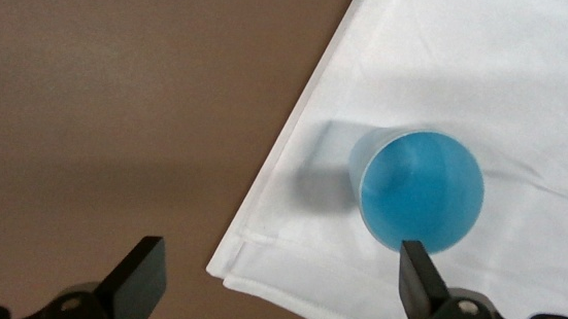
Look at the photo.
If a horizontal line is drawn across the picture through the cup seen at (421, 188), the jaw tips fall below it.
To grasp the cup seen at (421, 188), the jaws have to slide right.
